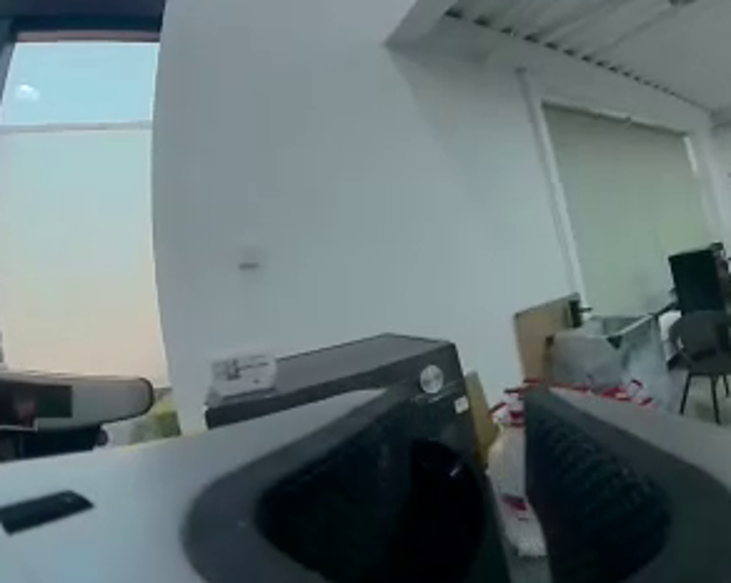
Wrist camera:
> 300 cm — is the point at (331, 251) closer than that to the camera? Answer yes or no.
Yes
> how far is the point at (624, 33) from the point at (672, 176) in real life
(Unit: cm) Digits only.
233.6
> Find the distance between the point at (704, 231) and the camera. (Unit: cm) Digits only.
376.1
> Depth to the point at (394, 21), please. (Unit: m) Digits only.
1.812
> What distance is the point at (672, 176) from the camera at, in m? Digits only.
3.476
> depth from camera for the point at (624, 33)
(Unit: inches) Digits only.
81.3
